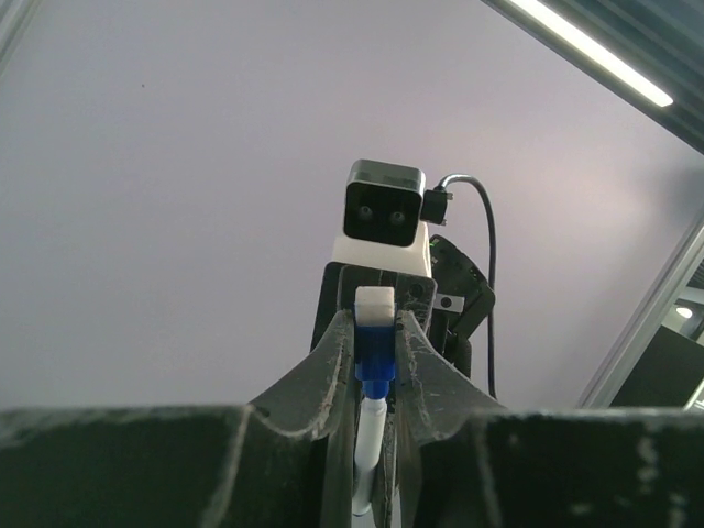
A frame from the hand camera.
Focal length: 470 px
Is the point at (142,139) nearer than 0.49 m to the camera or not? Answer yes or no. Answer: no
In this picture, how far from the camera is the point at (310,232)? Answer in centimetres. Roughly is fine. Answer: 73 cm
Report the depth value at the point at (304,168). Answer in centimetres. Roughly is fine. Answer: 72 cm
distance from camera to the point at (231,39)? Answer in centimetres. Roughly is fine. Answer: 70 cm
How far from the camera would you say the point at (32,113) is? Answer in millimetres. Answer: 705 mm
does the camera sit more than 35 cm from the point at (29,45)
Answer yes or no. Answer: yes
